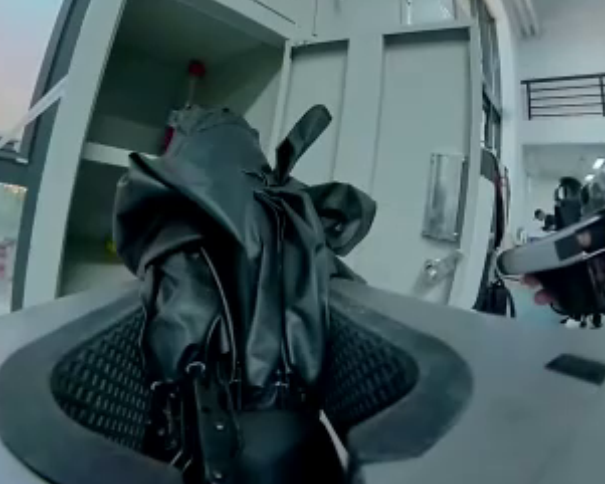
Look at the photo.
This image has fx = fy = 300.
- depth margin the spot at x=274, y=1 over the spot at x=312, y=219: 23.8 cm.
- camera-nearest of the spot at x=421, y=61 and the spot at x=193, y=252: The spot at x=193, y=252.
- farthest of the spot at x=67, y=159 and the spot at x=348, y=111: The spot at x=348, y=111.
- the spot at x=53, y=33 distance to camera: 60.2 cm.
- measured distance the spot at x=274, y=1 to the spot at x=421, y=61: 23.0 cm.
